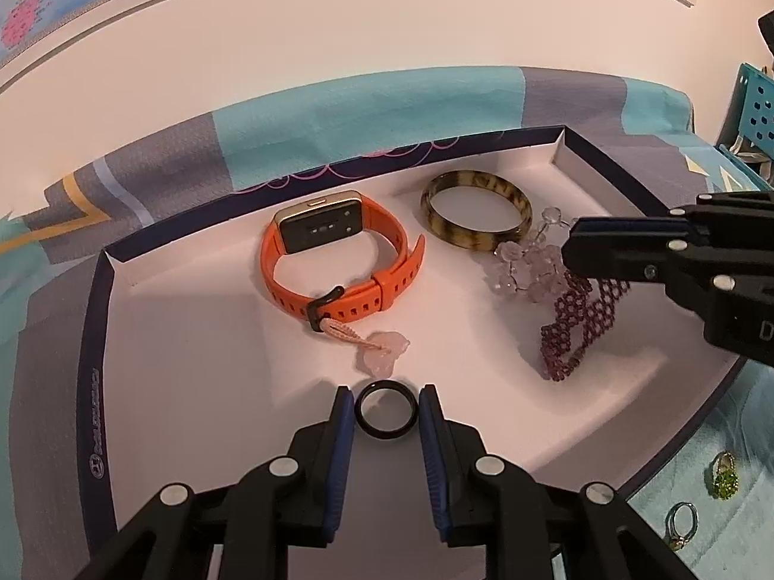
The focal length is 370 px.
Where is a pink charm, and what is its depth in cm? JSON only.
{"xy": [375, 360], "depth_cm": 13.8}
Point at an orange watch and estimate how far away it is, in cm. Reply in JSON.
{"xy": [332, 217], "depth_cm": 16.9}
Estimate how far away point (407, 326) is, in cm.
15.1
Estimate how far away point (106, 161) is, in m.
0.183
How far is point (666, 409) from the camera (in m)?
0.122
